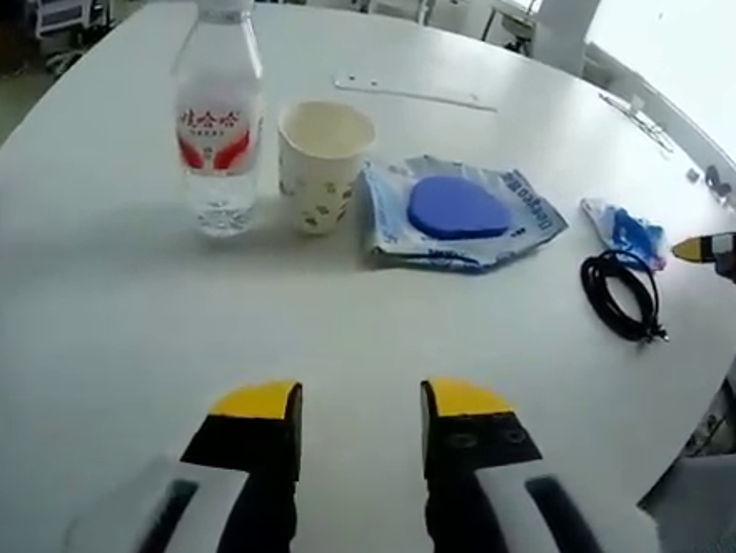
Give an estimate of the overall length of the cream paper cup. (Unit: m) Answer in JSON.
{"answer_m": 0.097}
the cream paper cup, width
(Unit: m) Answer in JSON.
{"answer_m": 0.053}
